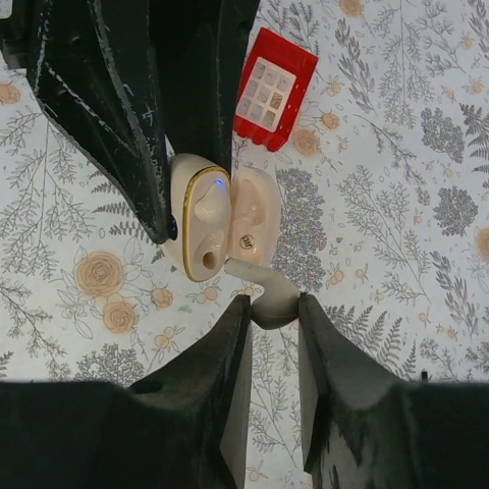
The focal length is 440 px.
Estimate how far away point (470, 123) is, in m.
0.529
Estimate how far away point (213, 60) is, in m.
0.169
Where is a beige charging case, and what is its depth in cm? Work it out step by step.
Pixel: (226, 211)
Edge pixels: (174, 216), (278, 226)
Apparent size = √((278 - 174)² + (226 - 216)²) = 104 px
Real size ≈ 4.3 cm
Distance = focal length × real size / apparent size = 440 × 4.3 / 104 = 18.2 cm
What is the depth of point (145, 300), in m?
0.392
